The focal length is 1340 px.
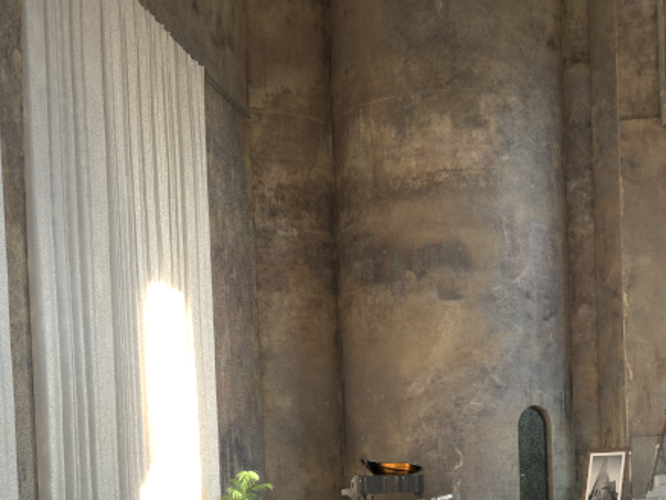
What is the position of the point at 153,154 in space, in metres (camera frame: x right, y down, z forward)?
(-2.82, -1.43, 22.10)

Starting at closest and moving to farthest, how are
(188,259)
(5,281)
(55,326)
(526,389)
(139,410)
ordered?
1. (5,281)
2. (55,326)
3. (139,410)
4. (188,259)
5. (526,389)

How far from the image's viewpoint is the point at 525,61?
2879 centimetres

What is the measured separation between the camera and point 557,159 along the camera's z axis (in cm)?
2913

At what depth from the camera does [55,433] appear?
16989 mm

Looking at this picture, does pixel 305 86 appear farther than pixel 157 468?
Yes

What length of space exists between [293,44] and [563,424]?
9.83 m

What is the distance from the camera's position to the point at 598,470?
18772mm

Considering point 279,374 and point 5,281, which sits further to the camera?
point 279,374

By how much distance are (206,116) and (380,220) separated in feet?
14.8

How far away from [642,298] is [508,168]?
8.10m

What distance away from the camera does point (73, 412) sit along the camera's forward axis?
1760cm

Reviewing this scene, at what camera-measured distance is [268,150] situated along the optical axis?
29.3m

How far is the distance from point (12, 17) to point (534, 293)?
13655mm

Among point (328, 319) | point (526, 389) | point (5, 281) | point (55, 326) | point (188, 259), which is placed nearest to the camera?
point (5, 281)

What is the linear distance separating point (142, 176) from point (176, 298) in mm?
2130

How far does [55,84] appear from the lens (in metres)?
18.2

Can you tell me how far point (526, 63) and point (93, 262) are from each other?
42.2 ft

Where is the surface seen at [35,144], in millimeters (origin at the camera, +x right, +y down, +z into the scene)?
(-3669, -1247, 17433)

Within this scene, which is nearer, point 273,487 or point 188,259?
point 188,259

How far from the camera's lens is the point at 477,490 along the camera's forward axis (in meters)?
26.9

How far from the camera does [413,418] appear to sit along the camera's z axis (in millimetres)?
27460

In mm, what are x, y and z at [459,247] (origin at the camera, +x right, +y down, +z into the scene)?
(2566, -29, 27773)
